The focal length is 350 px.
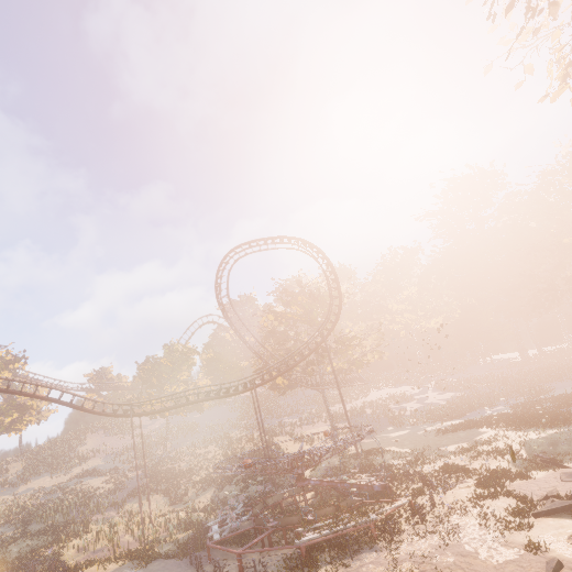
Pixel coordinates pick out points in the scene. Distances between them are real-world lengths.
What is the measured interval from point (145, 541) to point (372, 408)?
3962 centimetres

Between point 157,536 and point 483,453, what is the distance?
23.6 meters

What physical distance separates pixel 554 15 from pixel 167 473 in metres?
50.4

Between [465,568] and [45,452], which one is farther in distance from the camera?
[45,452]

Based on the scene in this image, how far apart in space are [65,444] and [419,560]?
67733 millimetres

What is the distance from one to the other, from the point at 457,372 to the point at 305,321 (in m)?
43.5

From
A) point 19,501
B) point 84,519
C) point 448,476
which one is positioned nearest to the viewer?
point 448,476

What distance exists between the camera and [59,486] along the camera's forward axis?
43.4 metres

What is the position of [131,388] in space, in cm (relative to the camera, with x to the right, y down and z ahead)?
(-2784, 1861, 6128)

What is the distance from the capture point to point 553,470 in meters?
19.4

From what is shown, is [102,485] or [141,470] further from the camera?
[141,470]

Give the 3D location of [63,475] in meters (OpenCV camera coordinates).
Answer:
(-31.82, 27.16, 47.92)

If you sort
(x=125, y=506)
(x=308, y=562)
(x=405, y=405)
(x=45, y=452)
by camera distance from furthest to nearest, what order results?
(x=45, y=452), (x=405, y=405), (x=125, y=506), (x=308, y=562)

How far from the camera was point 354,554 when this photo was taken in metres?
14.1

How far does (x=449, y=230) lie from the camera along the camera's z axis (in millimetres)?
76440

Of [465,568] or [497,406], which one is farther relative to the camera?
[497,406]

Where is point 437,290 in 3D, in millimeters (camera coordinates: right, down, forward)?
(27900, 1147, 67066)

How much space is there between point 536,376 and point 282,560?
5024cm

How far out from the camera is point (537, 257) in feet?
196

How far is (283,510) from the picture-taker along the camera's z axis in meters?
22.5

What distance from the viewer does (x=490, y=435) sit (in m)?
28.6

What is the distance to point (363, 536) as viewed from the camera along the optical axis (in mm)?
15025

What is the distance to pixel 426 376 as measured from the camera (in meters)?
70.7
